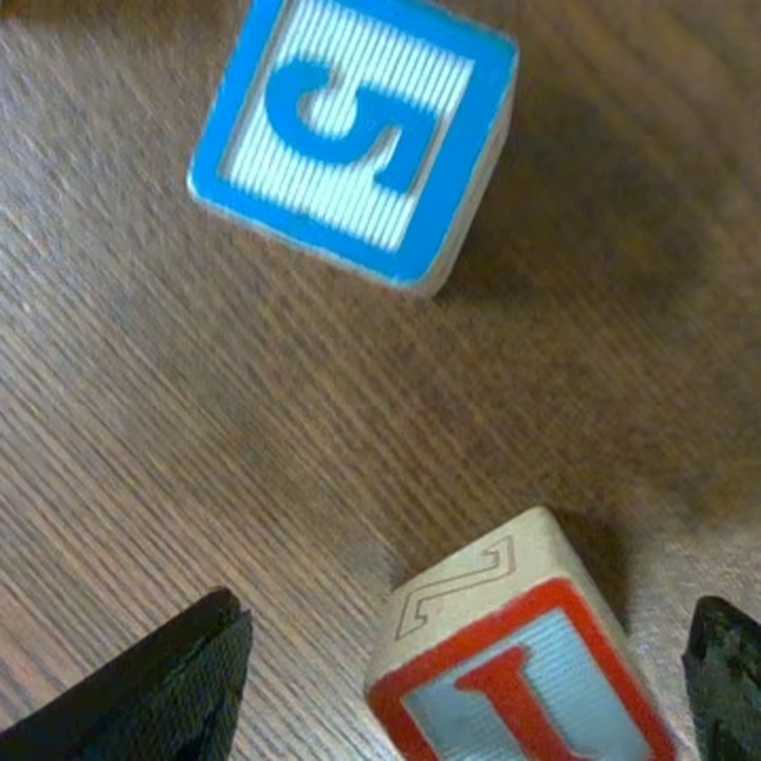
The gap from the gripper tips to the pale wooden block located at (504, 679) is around 0.6 in.
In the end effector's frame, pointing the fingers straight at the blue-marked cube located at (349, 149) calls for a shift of 0.5 in left and 2.5 in up.
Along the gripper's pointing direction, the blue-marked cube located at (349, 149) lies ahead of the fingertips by 0.4 in.
